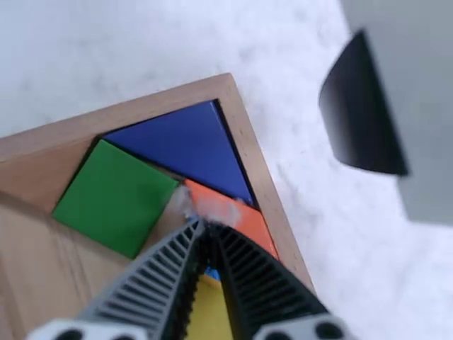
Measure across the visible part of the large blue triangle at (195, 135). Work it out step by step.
True span ≈ 3.1 cm
Endpoints: (179, 174), (210, 100)
Apparent span = √((210 − 179)² + (174 − 100)²) = 80 px
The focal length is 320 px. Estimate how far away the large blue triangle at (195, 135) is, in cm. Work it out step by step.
Depth = focal length × true span ÷ apparent span = 320 × 3.1 ÷ 80 = 12.4 cm
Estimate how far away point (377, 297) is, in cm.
13.4
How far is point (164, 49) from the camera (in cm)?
13.0
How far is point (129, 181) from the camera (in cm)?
11.7
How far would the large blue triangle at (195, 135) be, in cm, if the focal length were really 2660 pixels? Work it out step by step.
Depth = focal length × true span ÷ apparent span = 2660 × 3.1 ÷ 80 = 103.1 cm
